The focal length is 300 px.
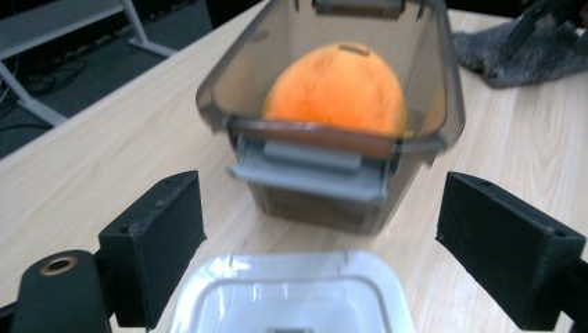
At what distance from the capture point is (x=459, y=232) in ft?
0.29

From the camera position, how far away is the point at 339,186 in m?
0.16

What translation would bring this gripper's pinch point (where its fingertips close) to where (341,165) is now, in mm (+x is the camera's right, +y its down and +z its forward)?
(17, -7, 58)

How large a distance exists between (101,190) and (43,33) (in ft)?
6.01

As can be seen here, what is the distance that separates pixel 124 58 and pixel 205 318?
2092mm

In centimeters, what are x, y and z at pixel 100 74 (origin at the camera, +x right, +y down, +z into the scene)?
(-114.5, -54.7, 177.6)

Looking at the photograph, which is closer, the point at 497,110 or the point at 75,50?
the point at 497,110

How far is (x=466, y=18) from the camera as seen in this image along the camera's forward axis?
0.54 metres

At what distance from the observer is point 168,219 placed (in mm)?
74

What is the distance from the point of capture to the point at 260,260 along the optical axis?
0.25 metres

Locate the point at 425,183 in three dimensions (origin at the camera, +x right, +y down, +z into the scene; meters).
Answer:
(0.131, 0.018, 0.297)

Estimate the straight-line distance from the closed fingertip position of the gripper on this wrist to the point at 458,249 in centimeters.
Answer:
4.9

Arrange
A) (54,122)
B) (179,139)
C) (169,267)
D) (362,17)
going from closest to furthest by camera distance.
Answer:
(169,267), (362,17), (179,139), (54,122)

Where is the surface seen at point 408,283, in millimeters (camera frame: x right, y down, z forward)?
(90, 92, 233)

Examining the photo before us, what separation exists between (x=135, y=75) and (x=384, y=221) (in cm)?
188.1

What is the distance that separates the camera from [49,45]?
72.19 inches

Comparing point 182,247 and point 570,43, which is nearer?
point 182,247

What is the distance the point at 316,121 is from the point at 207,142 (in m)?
0.17

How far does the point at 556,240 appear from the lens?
2.43 inches

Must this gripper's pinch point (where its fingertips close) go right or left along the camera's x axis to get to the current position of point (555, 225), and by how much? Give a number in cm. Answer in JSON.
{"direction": "right", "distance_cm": 4.6}

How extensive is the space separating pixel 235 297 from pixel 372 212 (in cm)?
12.5

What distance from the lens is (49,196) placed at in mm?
310

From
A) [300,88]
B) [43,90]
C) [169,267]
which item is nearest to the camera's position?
[169,267]

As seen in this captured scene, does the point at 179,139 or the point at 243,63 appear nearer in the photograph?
the point at 243,63

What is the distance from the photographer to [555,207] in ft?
0.89

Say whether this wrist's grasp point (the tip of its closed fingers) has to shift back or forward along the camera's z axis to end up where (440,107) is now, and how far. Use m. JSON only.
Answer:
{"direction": "forward", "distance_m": 0.070}

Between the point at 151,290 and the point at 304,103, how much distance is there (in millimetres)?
183
